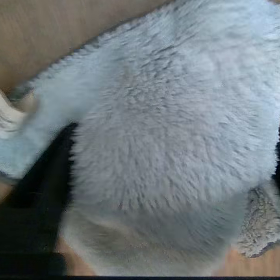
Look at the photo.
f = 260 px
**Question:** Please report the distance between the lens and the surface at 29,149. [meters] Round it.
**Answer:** Estimated at 0.12 meters.

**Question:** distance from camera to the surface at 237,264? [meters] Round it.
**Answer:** The camera is 0.15 meters from the surface at 237,264.

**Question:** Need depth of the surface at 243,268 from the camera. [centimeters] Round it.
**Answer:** 15 centimeters.

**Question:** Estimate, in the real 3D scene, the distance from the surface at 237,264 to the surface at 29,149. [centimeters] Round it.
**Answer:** They're about 14 centimeters apart.

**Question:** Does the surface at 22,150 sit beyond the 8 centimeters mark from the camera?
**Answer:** yes

